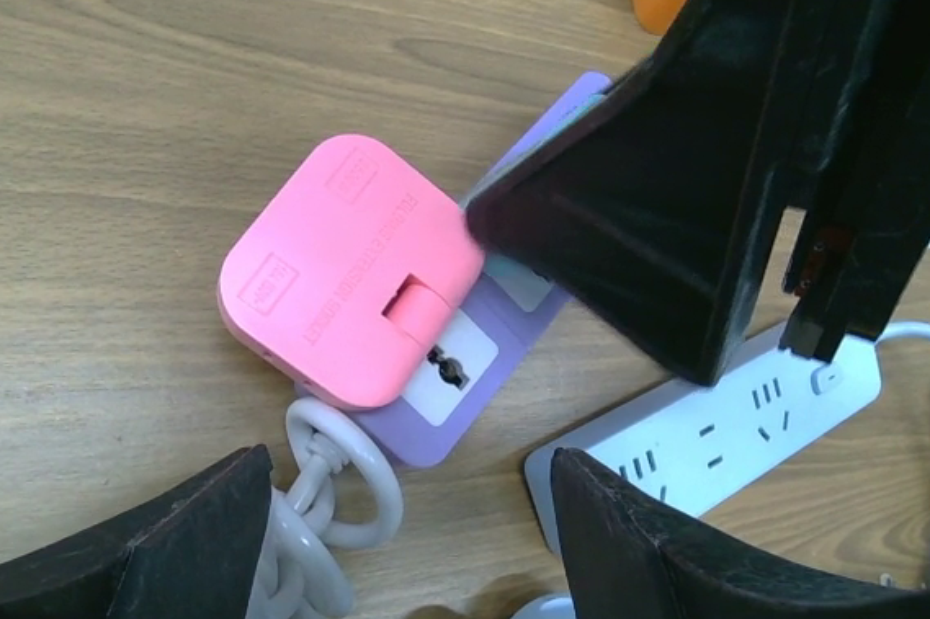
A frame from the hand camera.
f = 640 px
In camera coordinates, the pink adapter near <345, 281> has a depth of 165 millimeters.
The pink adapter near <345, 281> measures 55 millimeters across.
